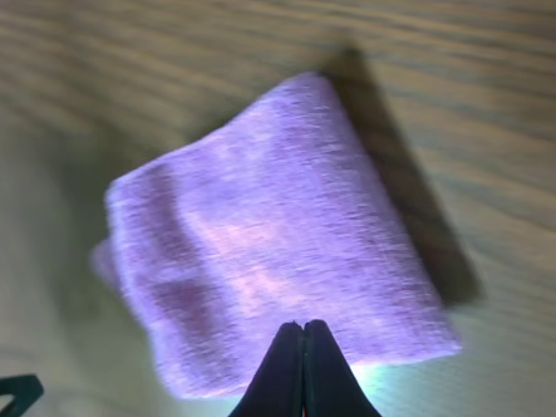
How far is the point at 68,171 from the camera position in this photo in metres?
0.27

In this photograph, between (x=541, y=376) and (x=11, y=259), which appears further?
(x=11, y=259)

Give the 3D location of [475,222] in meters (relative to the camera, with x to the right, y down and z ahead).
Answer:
(0.083, 0.006, 0.168)

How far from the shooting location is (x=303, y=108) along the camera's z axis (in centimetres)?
16.8

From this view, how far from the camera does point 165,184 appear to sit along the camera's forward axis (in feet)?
0.69

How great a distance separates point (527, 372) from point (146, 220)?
19.3 centimetres

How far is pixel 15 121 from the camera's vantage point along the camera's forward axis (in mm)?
275

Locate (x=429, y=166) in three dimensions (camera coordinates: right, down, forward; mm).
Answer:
(65, -18, 170)

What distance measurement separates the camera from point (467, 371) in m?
0.18

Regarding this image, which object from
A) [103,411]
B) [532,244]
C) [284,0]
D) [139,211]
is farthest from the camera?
[103,411]

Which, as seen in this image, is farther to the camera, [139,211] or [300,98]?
[139,211]

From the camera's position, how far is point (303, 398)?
2.72 inches

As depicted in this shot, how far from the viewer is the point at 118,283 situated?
10.58 inches

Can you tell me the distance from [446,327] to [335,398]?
123mm

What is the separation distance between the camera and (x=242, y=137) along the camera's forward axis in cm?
18.5

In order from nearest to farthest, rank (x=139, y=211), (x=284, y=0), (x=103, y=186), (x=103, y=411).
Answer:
1. (x=284, y=0)
2. (x=139, y=211)
3. (x=103, y=186)
4. (x=103, y=411)

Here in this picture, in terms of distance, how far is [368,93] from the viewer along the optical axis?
174 millimetres

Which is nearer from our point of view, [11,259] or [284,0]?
[284,0]

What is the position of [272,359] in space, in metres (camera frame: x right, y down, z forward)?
(-0.001, 0.027, 0.073)

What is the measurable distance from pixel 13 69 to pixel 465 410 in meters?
0.33

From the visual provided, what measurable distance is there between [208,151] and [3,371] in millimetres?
305

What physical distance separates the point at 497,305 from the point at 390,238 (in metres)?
0.06
